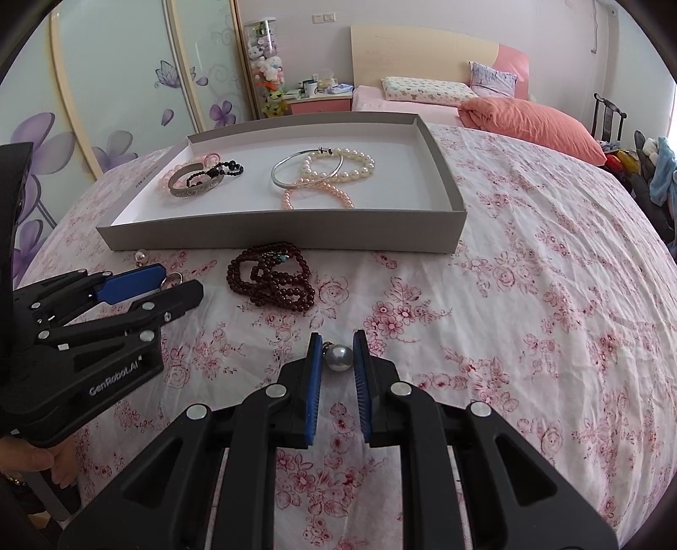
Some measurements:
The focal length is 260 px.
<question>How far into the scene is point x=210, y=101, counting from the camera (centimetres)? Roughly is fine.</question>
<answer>127</answer>
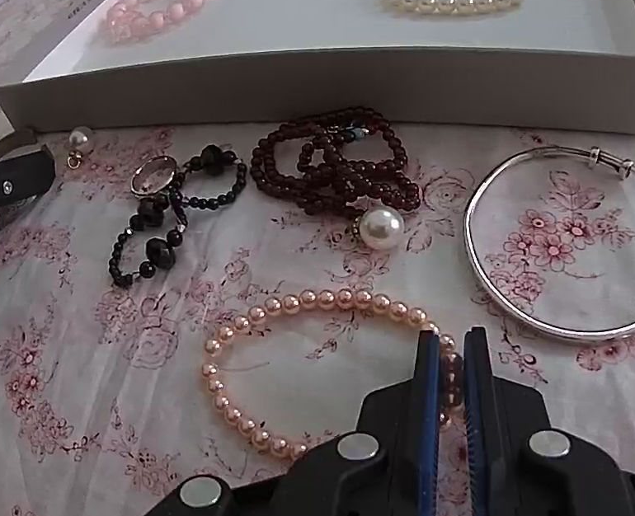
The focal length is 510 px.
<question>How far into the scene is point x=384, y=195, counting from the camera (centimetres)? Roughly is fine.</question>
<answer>15</answer>
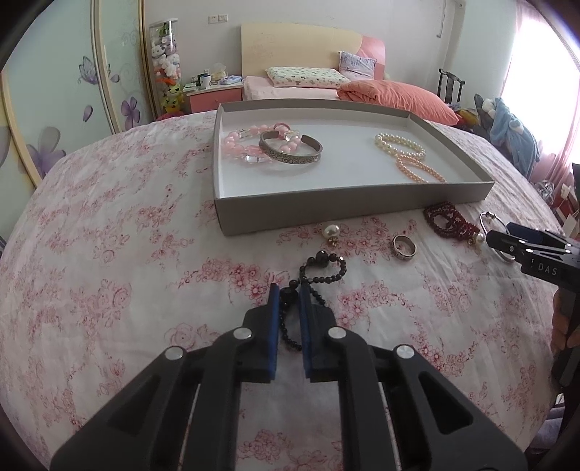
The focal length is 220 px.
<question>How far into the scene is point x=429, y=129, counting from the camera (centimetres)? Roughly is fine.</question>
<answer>28</answer>
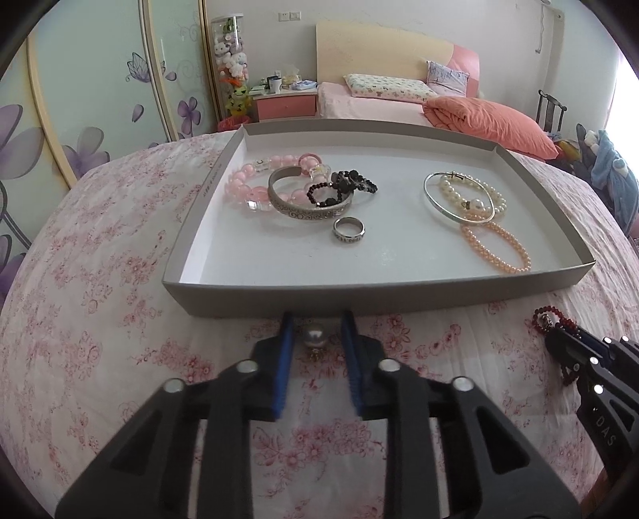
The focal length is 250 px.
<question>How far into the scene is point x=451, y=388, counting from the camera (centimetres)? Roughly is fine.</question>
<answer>6</answer>
